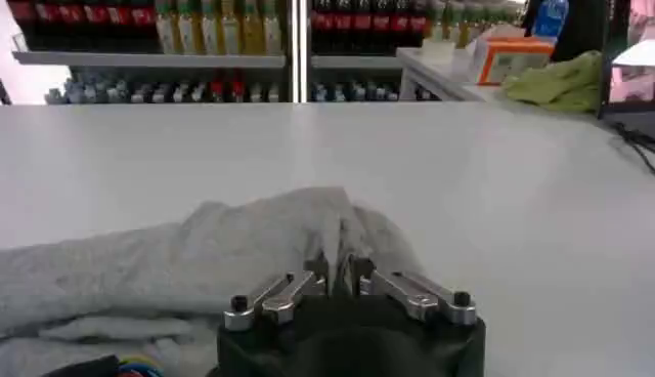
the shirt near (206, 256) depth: 0.244 m
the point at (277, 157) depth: 0.407 m
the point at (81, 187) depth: 0.331 m
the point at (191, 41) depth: 1.183 m
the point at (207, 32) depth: 1.176 m
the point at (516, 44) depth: 0.727 m
